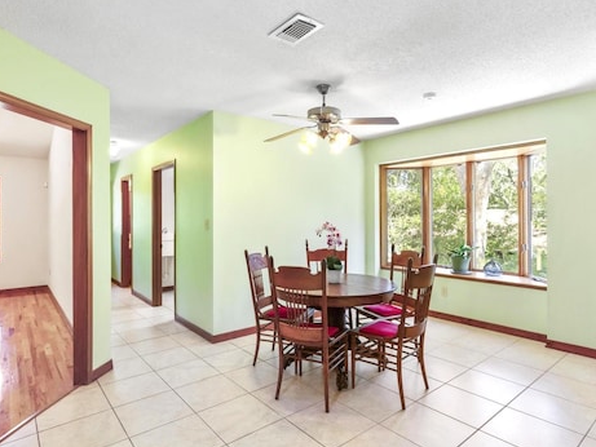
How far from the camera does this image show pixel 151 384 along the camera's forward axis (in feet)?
9.40

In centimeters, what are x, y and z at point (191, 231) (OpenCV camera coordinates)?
(-127, 9, 416)

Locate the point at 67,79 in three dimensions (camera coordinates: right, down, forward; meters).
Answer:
(-1.75, -1.10, 2.58)

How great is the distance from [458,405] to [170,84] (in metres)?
3.36

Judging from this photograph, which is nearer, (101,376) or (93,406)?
(93,406)

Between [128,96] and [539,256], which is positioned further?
[539,256]

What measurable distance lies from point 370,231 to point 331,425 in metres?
3.35

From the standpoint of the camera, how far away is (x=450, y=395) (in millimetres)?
2724

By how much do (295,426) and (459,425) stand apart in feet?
3.43

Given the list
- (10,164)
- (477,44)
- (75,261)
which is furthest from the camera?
(10,164)

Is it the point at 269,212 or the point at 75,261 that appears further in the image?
the point at 269,212

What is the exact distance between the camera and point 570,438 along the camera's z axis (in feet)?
7.28

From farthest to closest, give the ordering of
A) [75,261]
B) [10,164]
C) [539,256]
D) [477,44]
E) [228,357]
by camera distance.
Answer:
[10,164] → [539,256] → [228,357] → [75,261] → [477,44]

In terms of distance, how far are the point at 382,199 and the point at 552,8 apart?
3498mm

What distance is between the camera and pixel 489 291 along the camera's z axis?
4.22m

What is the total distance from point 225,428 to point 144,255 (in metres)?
3.92

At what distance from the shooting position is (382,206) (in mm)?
5367

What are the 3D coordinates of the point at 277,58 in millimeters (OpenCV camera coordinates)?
(-153, -1193, 2497)

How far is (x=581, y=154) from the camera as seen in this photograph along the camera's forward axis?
3.44 metres

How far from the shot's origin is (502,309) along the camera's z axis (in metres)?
4.11

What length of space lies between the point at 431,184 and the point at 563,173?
1727mm

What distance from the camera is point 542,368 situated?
3197 millimetres

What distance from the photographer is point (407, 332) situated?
8.72 ft
